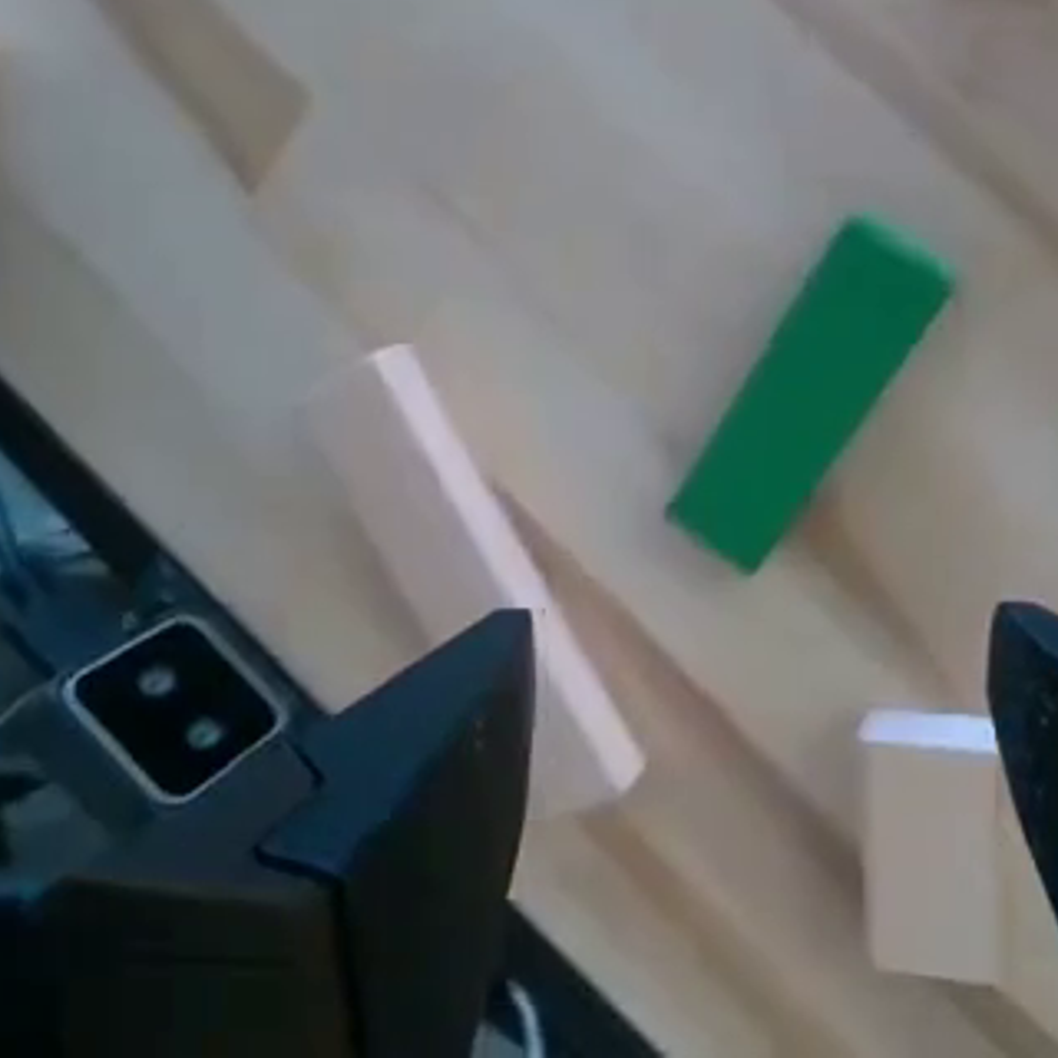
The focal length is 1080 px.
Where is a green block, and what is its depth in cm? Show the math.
Location: (808, 395)
Edge pixels: (712, 548), (909, 239)
Size in pixels = sqrt((909 - 712)^2 + (548 - 239)^2) = 366 px
Real size: about 7.6 cm
Distance = focal length * real size / size in pixels = 1080 * 7.6 / 366 = 22.4 cm
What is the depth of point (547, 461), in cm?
25.2
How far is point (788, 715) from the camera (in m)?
0.250
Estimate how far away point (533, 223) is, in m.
0.237
